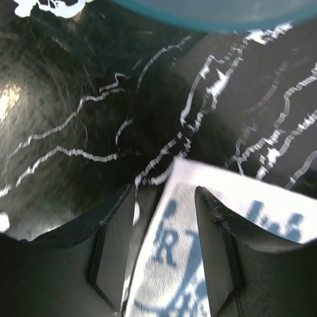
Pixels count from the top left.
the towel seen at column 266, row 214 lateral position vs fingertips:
75 millimetres right
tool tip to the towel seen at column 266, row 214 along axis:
12 millimetres
